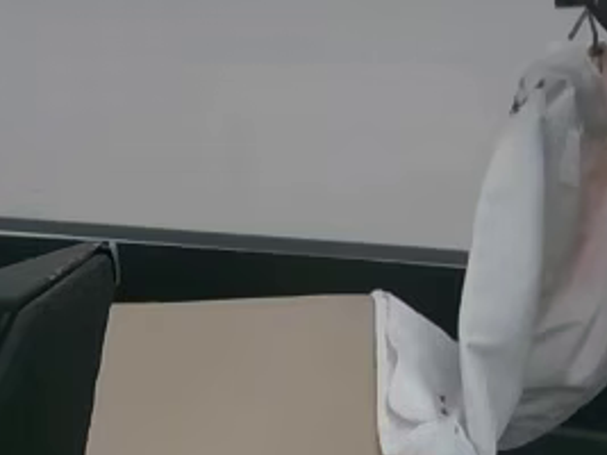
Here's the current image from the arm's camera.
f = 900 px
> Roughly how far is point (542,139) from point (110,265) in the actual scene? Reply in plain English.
Point (542,139) and point (110,265) sit about 49.6 cm from each other.
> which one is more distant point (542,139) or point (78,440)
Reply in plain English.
Of point (542,139) and point (78,440), the one sitting further away is point (542,139).
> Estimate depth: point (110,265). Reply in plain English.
The distance between the lens and point (110,265) is 10.6 cm.
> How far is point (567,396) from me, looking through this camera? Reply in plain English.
The distance between the camera and point (567,396) comes out to 62.6 cm.
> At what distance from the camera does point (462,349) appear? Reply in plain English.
In this image, the depth of point (462,349) is roughly 56.0 cm.
